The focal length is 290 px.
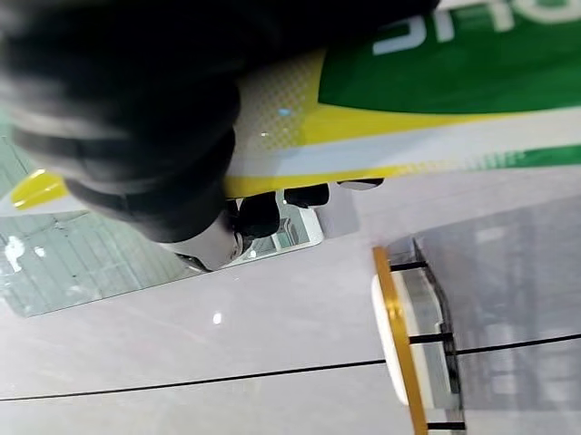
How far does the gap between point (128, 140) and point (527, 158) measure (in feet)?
0.306

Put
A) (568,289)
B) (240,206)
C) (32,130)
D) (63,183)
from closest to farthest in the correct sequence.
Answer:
(32,130) → (63,183) → (240,206) → (568,289)

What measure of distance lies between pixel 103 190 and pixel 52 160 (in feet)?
0.042

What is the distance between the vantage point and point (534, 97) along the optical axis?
0.062 meters

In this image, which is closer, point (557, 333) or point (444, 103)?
point (444, 103)

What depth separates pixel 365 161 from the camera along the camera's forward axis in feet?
0.258

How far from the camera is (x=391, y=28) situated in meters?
0.077

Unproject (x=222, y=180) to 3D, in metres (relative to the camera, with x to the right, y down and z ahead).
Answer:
(-0.016, -0.015, 0.085)

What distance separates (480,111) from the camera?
6.6 centimetres

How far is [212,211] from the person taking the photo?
89 mm

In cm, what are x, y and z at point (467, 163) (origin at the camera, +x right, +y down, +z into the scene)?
(5.0, -1.8, 7.5)

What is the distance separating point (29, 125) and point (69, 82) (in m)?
0.018

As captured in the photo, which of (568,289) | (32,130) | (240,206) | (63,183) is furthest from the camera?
(568,289)

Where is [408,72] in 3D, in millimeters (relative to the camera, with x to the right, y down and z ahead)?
(33, -40, 72)

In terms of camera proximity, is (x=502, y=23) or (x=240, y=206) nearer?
(x=502, y=23)

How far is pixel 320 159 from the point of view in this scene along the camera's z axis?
0.262 feet

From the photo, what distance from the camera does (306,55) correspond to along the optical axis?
0.268 feet

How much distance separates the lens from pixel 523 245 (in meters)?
0.365

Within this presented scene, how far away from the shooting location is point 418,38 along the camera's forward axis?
0.244ft

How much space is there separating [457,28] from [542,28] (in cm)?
1.8

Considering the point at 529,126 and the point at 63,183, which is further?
the point at 63,183

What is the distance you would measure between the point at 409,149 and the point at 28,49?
0.082m
